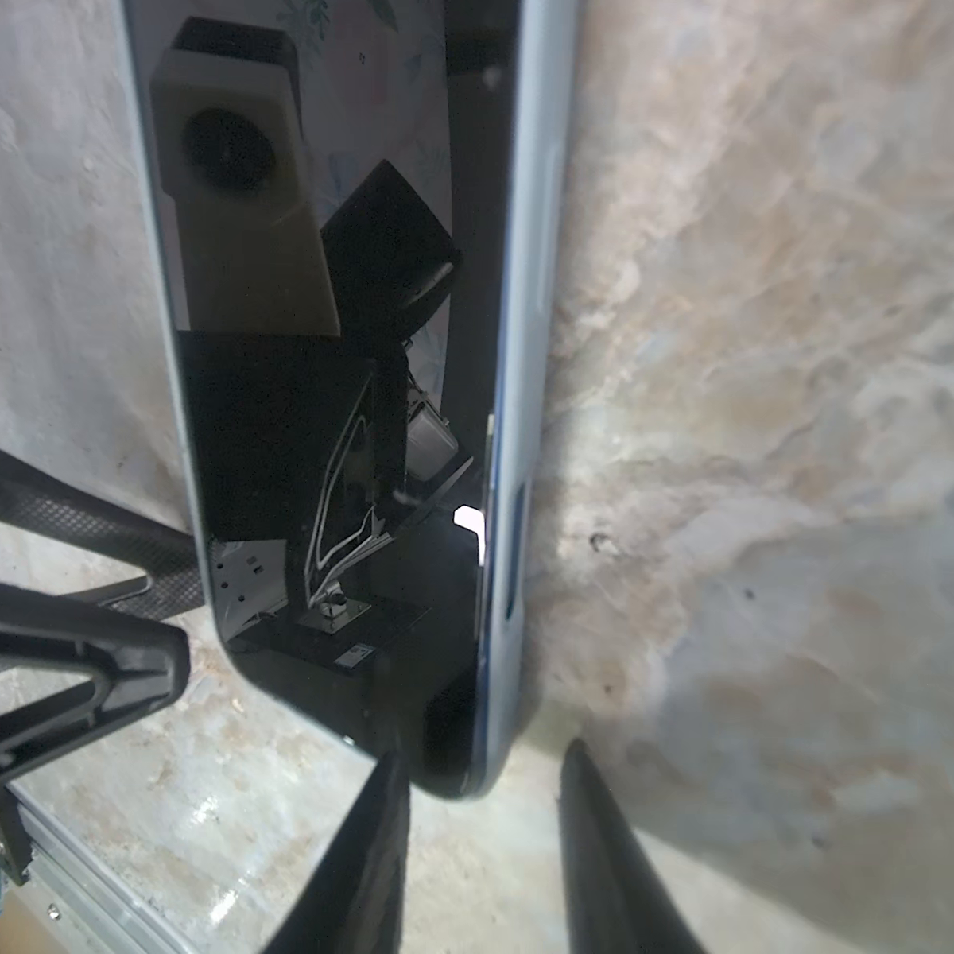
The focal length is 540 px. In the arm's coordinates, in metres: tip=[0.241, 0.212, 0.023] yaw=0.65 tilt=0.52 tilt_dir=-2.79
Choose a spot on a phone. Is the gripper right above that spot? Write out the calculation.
Phone: at (357, 405)
Spot straight below the gripper: (477, 784)
Error right in the image ≈ -0.024 m
Error up in the image ≈ 0.061 m
Image right, in the arm's axes = (cos(yaw), sin(yaw)) = (cos(0.65), sin(0.65)) = (0.796, 0.605)
Image up, in the arm's axes = (-sin(yaw), cos(yaw)) = (-0.605, 0.796)
Move = error right × image right + error up × image up = -0.024 × (0.796, 0.605) + 0.061 × (-0.605, 0.796) = (-0.056, 0.034) m
Goal = tip + move = (0.241, 0.212) + (-0.056, 0.034) = (0.185, 0.246) m
Distance to move = √((-0.056)² + 0.034²) = 0.066 m
Lined up (within 0.02 m)? 0.066 ≥ 0.02, so no
